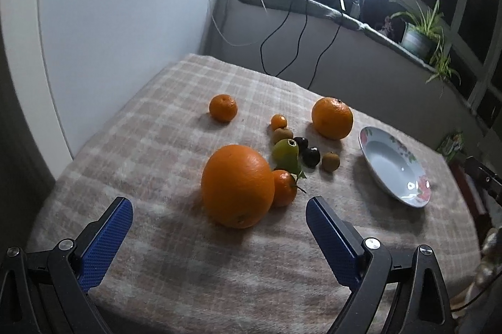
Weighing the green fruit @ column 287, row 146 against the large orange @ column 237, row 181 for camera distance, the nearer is the large orange.
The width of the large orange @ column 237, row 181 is 6.0cm.
